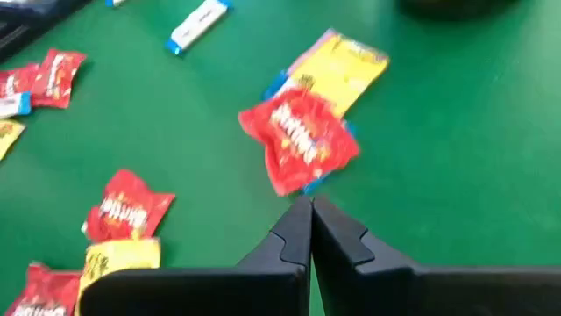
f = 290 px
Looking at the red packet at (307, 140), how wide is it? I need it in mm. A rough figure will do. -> 64 mm
